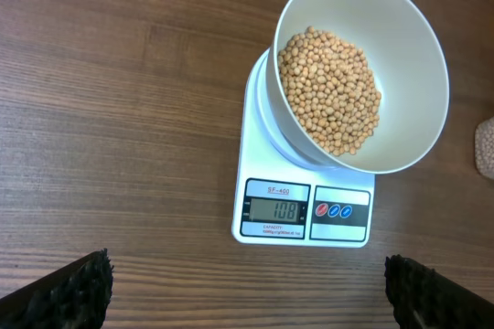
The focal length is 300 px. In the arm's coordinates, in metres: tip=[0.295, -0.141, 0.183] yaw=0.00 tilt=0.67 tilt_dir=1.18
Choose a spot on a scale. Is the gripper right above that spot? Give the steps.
Scale: pixel (303, 199)
Going straight down, the gripper lands at: (194, 230)
Gap right in the picture ≈ 0.103 m
Gap up in the picture ≈ 0.031 m
Picture right, in the arm's axes = (cos(yaw), sin(yaw)) = (cos(0.00), sin(0.00)) = (1.000, 0.000)
Picture up, in the arm's axes = (-sin(yaw), cos(yaw)) = (0.000, 1.000)
Move = gap right · picture right + gap up · picture up = 0.103 · (1.000, 0.000) + 0.031 · (0.000, 1.000) = (0.103, 0.031) m
New position = tip + move = (0.295, -0.141) + (0.103, 0.031) = (0.398, -0.110) m
Length of the move = √(0.103² + 0.031²) = 0.108 m
Lined up (within 0.02 m)? 0.108 ≥ 0.02, so no
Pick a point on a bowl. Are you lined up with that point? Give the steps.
Bowl: pixel (384, 26)
Going straight down, the gripper lands at: (194, 230)
Gap right in the picture ≈ 0.161 m
Gap up in the picture ≈ 0.195 m
Picture right, in the arm's axes = (cos(yaw), sin(yaw)) = (cos(0.00), sin(0.00)) = (1.000, 0.000)
Picture up, in the arm's axes = (-sin(yaw), cos(yaw)) = (0.000, 1.000)
Move = gap right · picture right + gap up · picture up = 0.161 · (1.000, 0.000) + 0.195 · (0.000, 1.000) = (0.161, 0.195) m
New position = tip + move = (0.295, -0.141) + (0.161, 0.195) = (0.456, 0.054) m
Length of the move = √(0.161² + 0.195²) = 0.253 m
Lined up (within 0.02 m)? 0.253 ≥ 0.02, so no
